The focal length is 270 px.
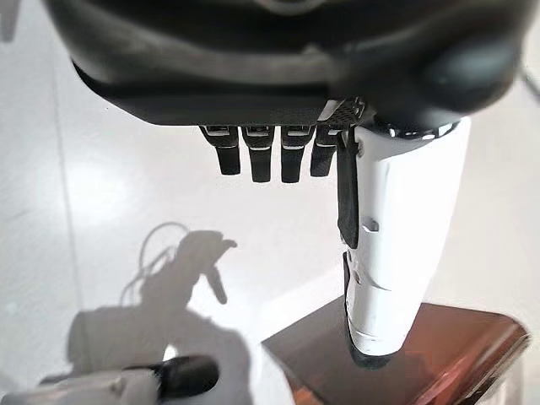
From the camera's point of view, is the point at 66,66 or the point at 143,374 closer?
the point at 143,374

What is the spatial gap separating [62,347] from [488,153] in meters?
1.362

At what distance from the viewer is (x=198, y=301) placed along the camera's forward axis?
56.7cm

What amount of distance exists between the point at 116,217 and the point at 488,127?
1312mm

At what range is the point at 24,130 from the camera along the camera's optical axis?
0.576 metres

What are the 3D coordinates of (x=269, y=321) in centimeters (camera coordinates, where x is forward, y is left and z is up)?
(59.7, 1.7, -26.8)

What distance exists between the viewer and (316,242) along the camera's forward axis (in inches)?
27.27

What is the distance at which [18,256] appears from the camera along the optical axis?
1.644 ft

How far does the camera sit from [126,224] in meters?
0.575

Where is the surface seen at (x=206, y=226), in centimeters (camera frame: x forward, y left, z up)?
(62.3, 16.1, -6.4)

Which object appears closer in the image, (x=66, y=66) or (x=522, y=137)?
(x=66, y=66)

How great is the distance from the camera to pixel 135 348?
50.9cm

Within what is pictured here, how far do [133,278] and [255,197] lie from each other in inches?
12.37

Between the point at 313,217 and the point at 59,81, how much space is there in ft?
2.249

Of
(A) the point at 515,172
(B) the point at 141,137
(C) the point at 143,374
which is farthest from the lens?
(A) the point at 515,172

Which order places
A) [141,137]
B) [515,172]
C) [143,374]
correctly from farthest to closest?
[515,172], [141,137], [143,374]

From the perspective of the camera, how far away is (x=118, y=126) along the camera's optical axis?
0.639 metres

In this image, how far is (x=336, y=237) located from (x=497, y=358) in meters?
0.412

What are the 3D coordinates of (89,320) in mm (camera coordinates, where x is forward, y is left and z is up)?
(502, 345, -223)

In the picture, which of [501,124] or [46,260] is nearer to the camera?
[46,260]

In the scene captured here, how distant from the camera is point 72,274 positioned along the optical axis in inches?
20.37

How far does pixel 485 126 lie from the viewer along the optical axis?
1070 millimetres
